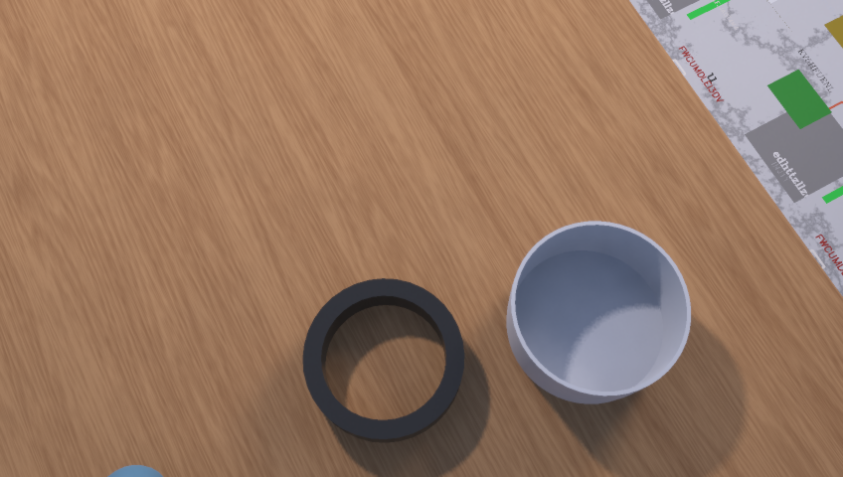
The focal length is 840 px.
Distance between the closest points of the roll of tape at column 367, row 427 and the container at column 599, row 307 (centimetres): 3.0
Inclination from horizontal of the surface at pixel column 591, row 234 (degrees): 89
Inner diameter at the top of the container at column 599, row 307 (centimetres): 10.1
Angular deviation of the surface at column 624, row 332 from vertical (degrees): 90
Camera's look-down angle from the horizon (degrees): 71
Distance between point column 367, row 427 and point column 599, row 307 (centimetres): 16.8
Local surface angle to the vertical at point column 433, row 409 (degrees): 90
